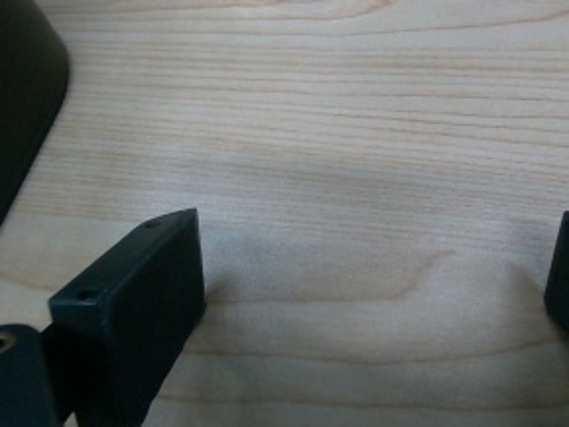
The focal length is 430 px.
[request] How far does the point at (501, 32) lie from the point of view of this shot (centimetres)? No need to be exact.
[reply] 13 cm
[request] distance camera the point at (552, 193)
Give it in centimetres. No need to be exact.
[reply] 11 cm
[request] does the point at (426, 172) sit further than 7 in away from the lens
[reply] no
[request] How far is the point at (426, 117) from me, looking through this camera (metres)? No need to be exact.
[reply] 0.12 m
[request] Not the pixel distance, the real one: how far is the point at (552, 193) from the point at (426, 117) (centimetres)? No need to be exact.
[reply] 4 cm
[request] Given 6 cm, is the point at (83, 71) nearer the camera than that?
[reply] no
